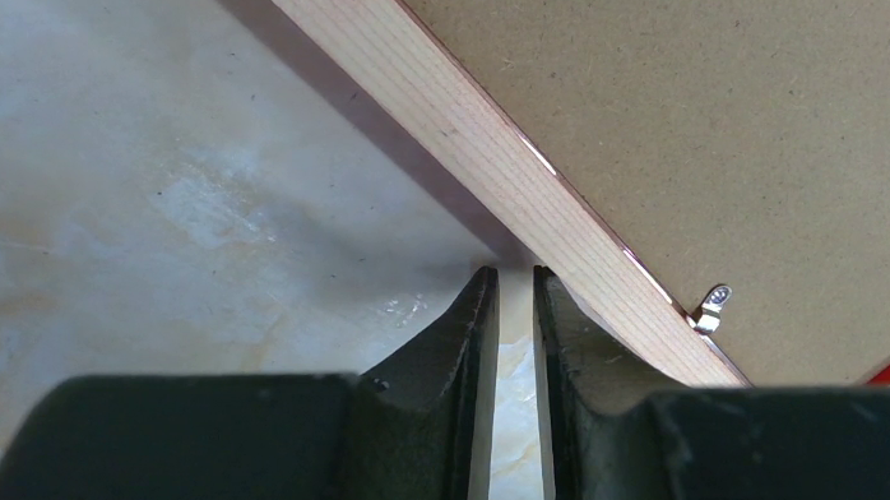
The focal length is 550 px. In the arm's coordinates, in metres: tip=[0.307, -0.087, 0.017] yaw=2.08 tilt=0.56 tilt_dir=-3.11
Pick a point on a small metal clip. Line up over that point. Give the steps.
Small metal clip: at (703, 318)
Spot straight below the gripper: (510, 273)
Gap right in the image ≈ 0.059 m
Gap up in the image ≈ -0.020 m
Image right, in the arm's axes = (cos(yaw), sin(yaw)) = (cos(2.08), sin(2.08)) = (-0.487, 0.873)
Image up, in the arm's axes = (-sin(yaw), cos(yaw)) = (-0.873, -0.487)
Move = gap right · image right + gap up · image up = 0.059 · (-0.487, 0.873) + (-0.020) · (-0.873, -0.487) = (-0.011, 0.061) m
New position = tip + move = (0.307, -0.087) + (-0.011, 0.061) = (0.296, -0.026) m
Length of the move = √((-0.011)² + 0.061²) = 0.062 m
Lined up to begin with (within 0.02 m)? 0.062 ≥ 0.02, so no
